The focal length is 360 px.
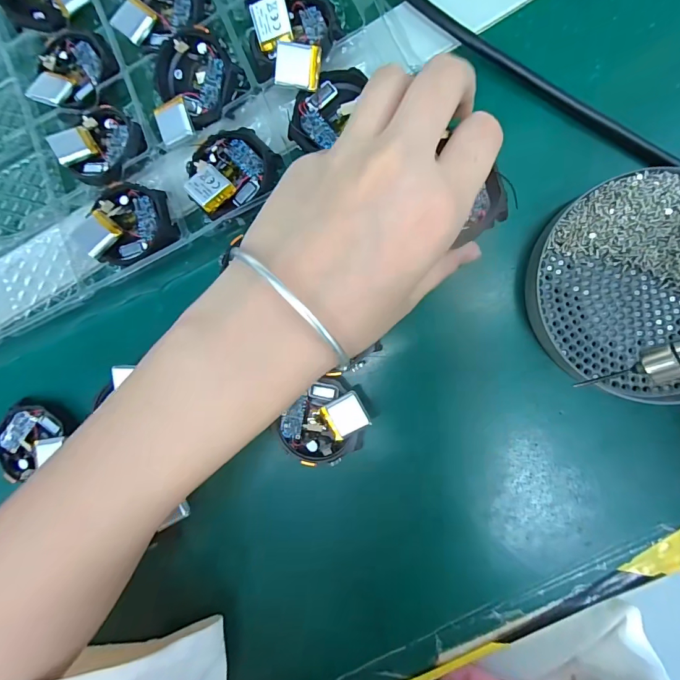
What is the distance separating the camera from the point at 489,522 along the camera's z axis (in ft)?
0.824

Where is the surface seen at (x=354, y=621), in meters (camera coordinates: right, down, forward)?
(0.011, 0.187, 0.252)

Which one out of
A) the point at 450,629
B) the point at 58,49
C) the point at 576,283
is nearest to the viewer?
the point at 576,283

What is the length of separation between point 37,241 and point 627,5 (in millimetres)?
377

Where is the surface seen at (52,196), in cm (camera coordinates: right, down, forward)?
(-18.3, -9.3, 23.8)

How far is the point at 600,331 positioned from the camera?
18.2 cm

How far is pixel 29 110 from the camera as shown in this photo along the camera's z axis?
234mm

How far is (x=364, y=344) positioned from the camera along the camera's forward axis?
14.0 cm

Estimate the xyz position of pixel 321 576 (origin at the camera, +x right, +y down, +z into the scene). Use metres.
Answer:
(-0.011, 0.160, 0.257)

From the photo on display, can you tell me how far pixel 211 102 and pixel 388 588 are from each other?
334 mm

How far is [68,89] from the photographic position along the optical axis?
0.759 feet

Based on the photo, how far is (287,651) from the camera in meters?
0.241

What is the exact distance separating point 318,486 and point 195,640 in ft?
0.334

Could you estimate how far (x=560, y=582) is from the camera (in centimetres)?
20.0

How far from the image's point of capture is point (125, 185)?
216mm

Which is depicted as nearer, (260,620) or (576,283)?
(576,283)

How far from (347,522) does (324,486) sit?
30 millimetres

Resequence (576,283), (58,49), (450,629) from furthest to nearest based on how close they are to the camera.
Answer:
(58,49), (450,629), (576,283)

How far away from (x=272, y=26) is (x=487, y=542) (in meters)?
0.350

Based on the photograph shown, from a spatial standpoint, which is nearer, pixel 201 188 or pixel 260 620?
pixel 201 188

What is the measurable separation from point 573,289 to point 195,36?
254mm

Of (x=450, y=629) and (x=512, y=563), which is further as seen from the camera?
(x=512, y=563)

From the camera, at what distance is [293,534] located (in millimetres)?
257
